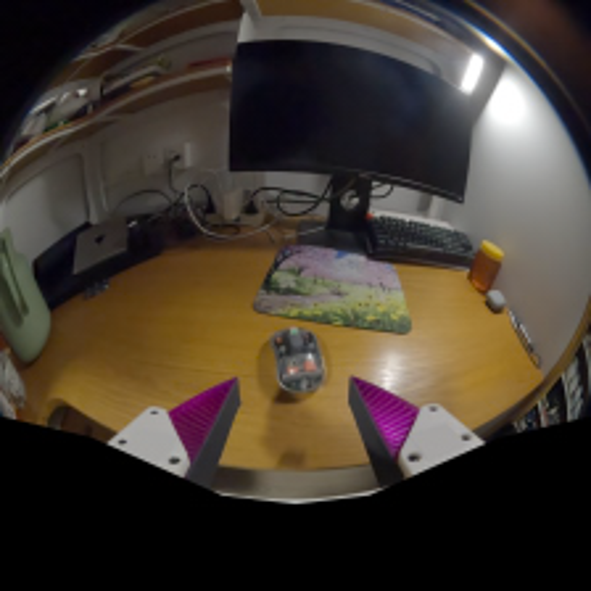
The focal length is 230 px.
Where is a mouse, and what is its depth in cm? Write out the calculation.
Position in the image: (299, 368)
Edges: (275, 365), (321, 355)
Size in pixels = √((321 − 275)² + (365 − 355)²) = 47 px
True size ≈ 5.7 cm
Depth = focal length × true size / size in pixels = 230 × 5.7 / 47 = 27.9 cm
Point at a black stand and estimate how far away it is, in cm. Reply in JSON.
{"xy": [344, 228], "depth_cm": 59.0}
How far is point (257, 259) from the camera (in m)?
0.486
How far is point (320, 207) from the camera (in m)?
0.699
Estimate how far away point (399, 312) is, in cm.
37.5
